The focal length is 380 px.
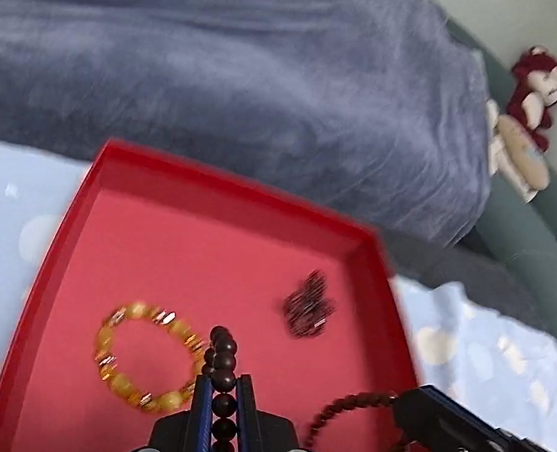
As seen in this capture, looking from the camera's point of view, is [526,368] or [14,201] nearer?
[14,201]

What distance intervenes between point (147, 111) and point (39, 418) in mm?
638

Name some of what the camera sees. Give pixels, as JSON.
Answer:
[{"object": "amber bead bracelet", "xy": [124, 373]}, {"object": "dark bead bracelet", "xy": [222, 345]}, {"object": "red tray", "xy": [75, 232]}]

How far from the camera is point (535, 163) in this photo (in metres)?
1.556

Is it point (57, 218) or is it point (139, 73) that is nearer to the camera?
point (57, 218)

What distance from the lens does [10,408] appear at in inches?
4.87

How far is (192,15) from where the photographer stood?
894 millimetres

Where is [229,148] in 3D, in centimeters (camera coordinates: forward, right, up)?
(79.0, -10.1, 16.6)

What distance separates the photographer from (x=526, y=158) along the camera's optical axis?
5.138 ft

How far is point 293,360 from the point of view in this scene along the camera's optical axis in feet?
0.835

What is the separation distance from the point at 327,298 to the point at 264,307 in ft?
0.217

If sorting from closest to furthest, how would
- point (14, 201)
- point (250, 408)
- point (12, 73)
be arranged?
point (250, 408) → point (14, 201) → point (12, 73)

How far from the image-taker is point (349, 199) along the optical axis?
38.20 inches

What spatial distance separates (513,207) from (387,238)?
110.7cm

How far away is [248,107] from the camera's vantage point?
76.6 cm

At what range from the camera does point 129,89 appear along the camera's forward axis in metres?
0.648

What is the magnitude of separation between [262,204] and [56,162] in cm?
18.5

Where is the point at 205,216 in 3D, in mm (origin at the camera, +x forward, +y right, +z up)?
(311, -61, 8)
